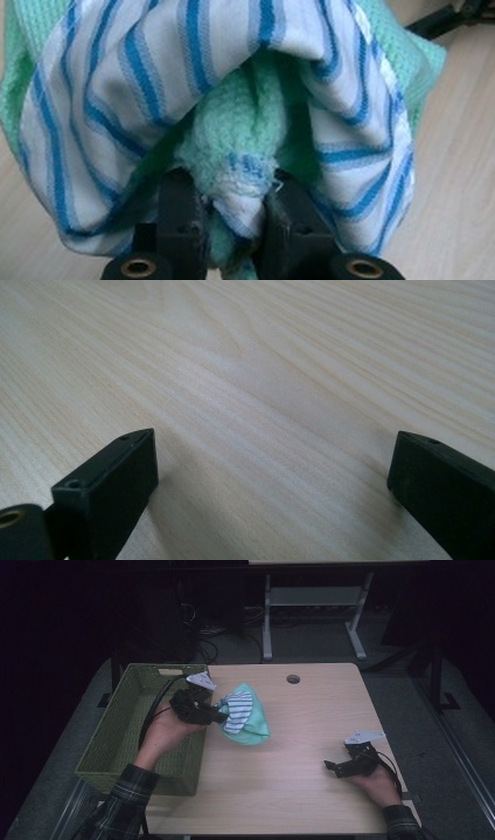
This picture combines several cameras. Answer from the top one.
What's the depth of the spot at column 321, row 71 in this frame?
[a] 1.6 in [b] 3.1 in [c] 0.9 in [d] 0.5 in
[b]

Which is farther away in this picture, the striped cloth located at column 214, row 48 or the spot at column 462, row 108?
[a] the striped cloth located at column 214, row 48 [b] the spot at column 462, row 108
[b]

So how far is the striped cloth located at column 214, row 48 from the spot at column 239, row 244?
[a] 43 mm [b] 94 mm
[a]

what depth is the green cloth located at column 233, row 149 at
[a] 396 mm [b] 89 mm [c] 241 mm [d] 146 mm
[b]

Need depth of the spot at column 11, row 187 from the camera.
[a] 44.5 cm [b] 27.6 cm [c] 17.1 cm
[b]

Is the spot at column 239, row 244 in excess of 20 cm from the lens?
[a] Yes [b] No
[b]

